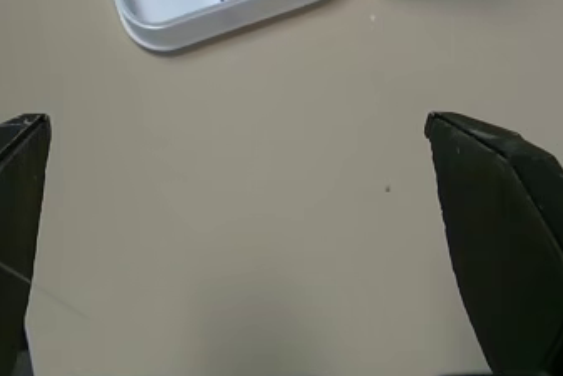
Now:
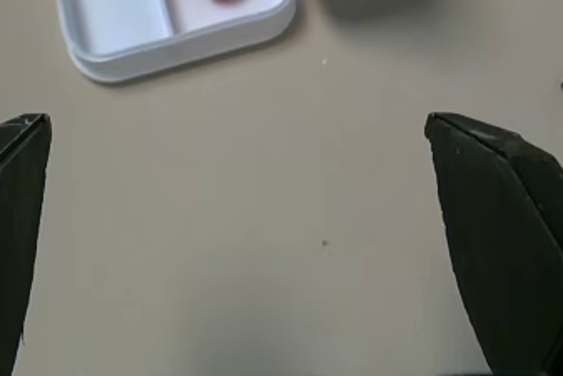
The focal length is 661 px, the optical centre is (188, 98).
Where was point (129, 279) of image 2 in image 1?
[202, 236]
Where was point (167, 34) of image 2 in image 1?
[218, 0]
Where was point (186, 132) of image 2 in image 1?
[244, 93]
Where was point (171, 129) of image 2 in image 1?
[229, 91]
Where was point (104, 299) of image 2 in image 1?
[179, 257]
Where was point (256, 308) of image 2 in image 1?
[329, 254]
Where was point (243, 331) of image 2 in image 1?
[318, 278]
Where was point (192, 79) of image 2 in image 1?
[246, 43]
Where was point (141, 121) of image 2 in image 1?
[199, 85]
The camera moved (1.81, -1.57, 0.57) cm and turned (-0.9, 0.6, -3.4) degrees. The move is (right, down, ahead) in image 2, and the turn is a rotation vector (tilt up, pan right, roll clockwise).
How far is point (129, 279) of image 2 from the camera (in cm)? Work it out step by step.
In image 1: (202, 236)
Lens distortion: small
Without the rotation = (202, 236) rotated by (0.9, -0.6, 3.4) degrees = (187, 226)
Parallax in x = 187 − 129 = 58 px
Pixels from centre = 187 − 188 = -1 px
Depth = (focal length × move right − pixels from centre × move ahead) / parallax = (661 × 1.81 − (-1) × 0.57) / 58 = (1196.41 − (-0.57)) / 58 = 1196.98 / 58 = 20.6 cm
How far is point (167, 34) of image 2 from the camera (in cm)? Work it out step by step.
In image 1: (218, 0)
Lens distortion: small
Without the rotation = (218, 0) rotated by (0.9, -0.6, 3.4) degrees = (217, -9)
Parallax in x = 217 − 167 = 50 px
Pixels from centre = 217 − 188 = 29 px
Depth = (focal length × move right − pixels from centre × move ahead) / parallax = (661 × 1.81 − 29 × 0.57) / 50 = (1196.41 − 16.53) / 50 = 1179.88 / 50 = 23.6 cm
